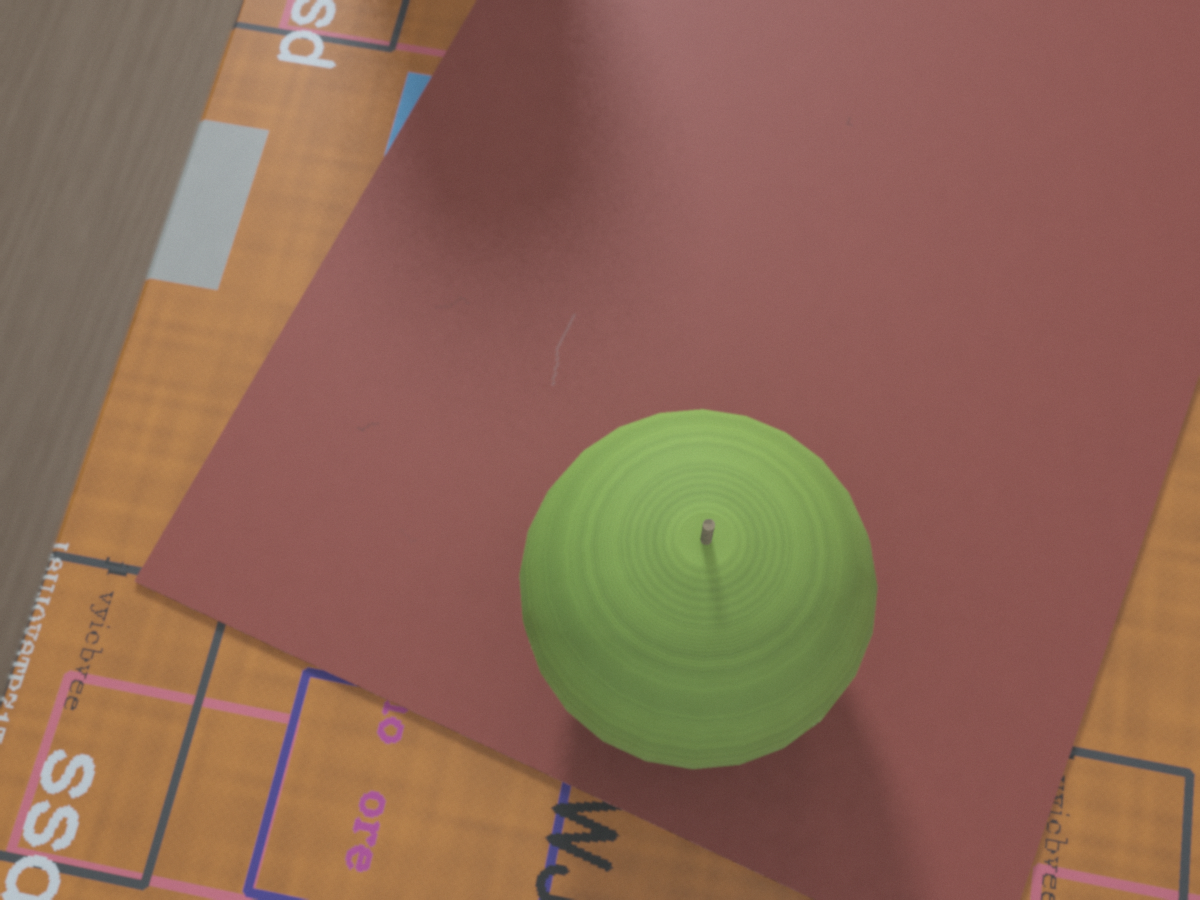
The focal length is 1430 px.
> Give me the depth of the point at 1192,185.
41.2 centimetres
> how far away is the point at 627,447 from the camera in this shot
31.6 centimetres
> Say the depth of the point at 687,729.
30.3 centimetres
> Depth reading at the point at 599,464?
31.6 centimetres
